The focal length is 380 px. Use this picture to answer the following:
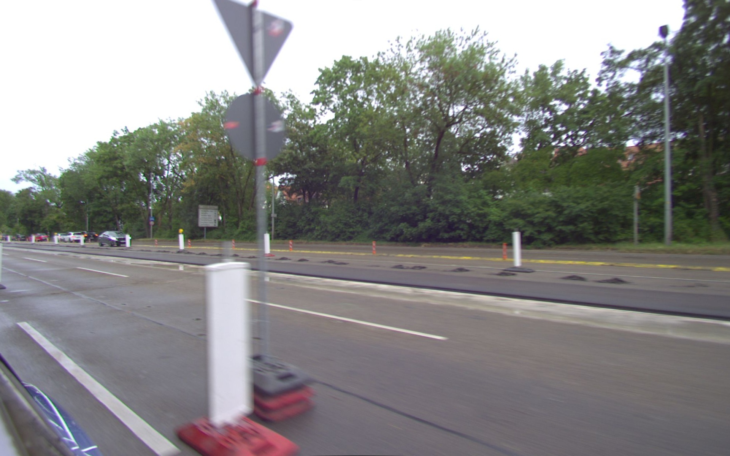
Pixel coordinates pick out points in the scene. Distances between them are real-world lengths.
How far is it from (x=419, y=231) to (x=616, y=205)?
38.0ft

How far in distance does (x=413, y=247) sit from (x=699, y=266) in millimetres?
16943

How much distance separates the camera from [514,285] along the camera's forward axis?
30.4 feet

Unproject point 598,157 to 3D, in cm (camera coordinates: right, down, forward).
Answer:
(1526, -426, 2420)

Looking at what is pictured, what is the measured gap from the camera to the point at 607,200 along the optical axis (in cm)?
2026

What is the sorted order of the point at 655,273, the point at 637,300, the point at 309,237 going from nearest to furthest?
the point at 637,300 < the point at 655,273 < the point at 309,237

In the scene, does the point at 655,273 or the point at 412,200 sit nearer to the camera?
the point at 655,273

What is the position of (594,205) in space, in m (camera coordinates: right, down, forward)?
(12.65, -1.14, 20.44)

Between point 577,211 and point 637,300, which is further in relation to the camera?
point 577,211

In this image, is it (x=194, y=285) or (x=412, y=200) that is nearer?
(x=194, y=285)

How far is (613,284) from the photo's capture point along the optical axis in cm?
916

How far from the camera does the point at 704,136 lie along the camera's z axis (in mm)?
19089

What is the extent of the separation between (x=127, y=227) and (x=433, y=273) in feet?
221

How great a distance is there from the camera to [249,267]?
15.5 meters

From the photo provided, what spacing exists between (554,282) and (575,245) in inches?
531

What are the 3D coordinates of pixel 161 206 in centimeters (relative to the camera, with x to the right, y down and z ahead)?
(-3278, -332, 6265)

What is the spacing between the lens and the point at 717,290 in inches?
317

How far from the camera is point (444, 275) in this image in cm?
1150

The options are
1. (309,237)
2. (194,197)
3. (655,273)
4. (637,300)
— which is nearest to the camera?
(637,300)

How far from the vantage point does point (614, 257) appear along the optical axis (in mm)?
16761

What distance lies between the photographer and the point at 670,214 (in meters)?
22.3

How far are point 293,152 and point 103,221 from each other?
53.1m

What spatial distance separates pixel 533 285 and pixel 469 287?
1.66 m
